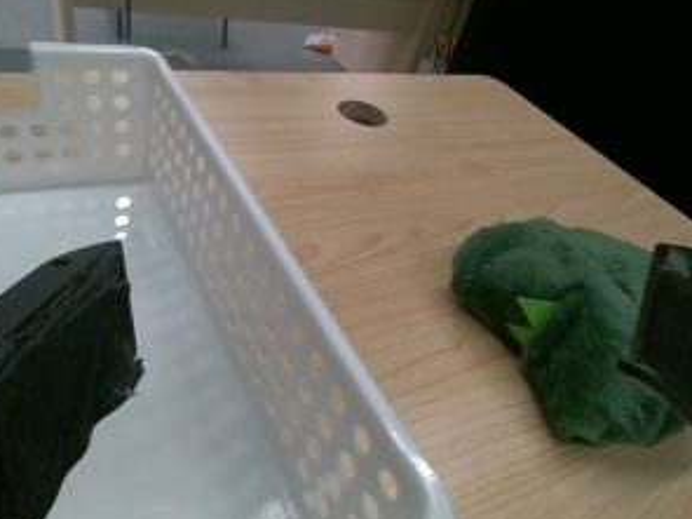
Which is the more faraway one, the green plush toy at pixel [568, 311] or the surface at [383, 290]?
The surface at [383, 290]

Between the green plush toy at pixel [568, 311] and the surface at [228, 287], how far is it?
6.8 in

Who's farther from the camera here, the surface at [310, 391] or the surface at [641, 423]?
The surface at [641, 423]

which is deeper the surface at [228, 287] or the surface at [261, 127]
The surface at [261, 127]

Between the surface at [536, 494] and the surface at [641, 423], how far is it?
2.4 in

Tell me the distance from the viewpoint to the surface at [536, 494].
9.3 in

